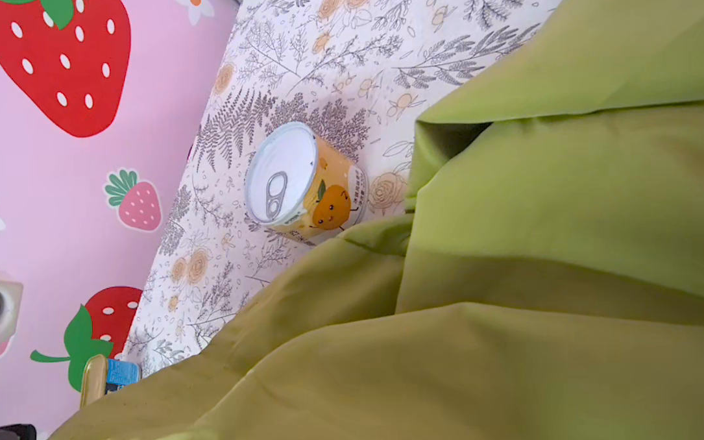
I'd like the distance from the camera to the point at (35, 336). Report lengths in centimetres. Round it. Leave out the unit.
49
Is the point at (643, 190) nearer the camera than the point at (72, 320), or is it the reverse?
point at (643, 190)
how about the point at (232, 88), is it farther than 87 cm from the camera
no
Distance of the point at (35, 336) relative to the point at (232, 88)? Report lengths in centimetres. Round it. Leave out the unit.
40
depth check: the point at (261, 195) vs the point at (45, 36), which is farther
point at (45, 36)
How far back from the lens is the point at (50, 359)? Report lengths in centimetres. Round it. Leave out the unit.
50
